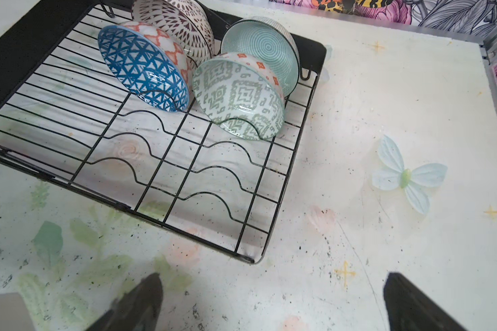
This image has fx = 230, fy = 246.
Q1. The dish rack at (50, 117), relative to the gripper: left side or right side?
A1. left

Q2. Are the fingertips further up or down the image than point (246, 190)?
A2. down

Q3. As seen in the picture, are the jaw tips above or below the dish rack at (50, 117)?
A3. below

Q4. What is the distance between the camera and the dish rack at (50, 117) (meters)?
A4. 0.328 m

